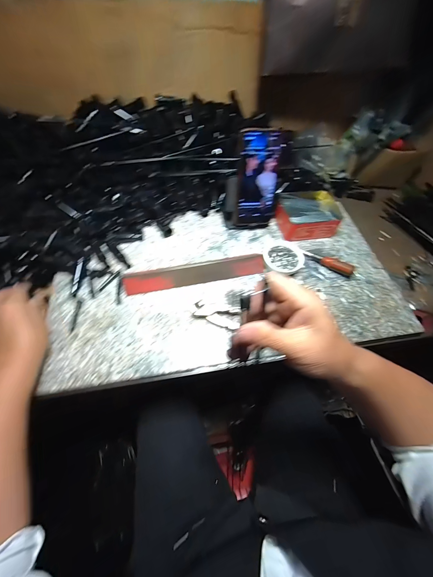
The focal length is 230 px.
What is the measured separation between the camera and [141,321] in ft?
1.255

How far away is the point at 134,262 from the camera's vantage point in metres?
0.442

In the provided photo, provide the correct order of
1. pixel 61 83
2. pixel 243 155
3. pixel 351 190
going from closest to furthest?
pixel 243 155 < pixel 61 83 < pixel 351 190

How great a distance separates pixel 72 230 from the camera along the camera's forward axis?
466mm

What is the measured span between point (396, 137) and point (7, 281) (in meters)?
0.904

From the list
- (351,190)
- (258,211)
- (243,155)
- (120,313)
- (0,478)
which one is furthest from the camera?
(351,190)

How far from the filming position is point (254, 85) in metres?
0.553

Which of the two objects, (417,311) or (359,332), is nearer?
(359,332)

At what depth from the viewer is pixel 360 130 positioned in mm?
612

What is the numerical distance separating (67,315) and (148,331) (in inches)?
5.54

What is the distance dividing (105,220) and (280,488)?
24.48 inches

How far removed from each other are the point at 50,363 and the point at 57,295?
0.121 meters

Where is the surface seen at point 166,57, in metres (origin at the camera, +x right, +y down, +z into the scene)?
(-0.111, -0.506, 0.513)

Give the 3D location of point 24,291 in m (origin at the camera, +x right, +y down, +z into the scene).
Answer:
(-0.278, 0.004, 0.329)

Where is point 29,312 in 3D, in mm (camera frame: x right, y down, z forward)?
(-266, 35, 323)

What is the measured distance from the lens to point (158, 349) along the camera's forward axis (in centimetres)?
36.1

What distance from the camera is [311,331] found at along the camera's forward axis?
0.634 feet

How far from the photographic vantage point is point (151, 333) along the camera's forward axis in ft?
1.223

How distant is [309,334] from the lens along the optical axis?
0.193 m

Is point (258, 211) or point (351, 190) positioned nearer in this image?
point (258, 211)

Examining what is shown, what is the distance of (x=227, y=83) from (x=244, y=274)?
1.545ft

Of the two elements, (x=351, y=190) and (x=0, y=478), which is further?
(x=351, y=190)

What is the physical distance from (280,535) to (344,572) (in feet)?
0.238
